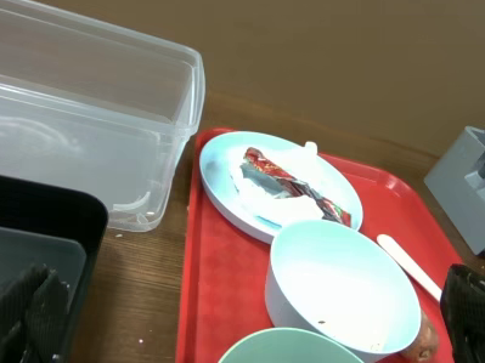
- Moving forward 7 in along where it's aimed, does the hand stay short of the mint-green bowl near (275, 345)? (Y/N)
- N.
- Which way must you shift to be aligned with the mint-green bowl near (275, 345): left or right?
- Right.
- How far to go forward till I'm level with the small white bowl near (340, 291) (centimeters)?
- 16.3 cm.
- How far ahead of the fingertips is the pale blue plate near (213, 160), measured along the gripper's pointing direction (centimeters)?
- 30.0 cm.
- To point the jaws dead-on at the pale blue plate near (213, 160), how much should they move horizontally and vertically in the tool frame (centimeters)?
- 4.3 cm left and 12.7 cm down.
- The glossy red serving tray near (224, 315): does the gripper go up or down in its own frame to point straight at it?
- Down.
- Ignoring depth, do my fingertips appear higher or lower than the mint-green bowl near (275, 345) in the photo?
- Higher.
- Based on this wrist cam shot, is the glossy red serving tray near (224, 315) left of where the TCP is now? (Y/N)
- Y.
